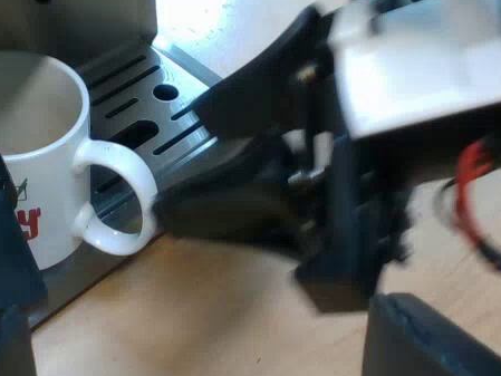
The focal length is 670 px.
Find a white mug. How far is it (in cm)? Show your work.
Pixel: (30, 99)
Endpoints: (28, 54), (107, 252)
Size in the image = √((107 - 28)² + (252 - 54)²) = 213 px
Real size ≈ 11.4 cm
Depth = focal length × real size / size in the image = 670 × 11.4 / 213 = 35.9 cm
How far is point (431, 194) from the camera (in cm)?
52.4
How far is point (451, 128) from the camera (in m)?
0.206
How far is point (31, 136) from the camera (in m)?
0.370
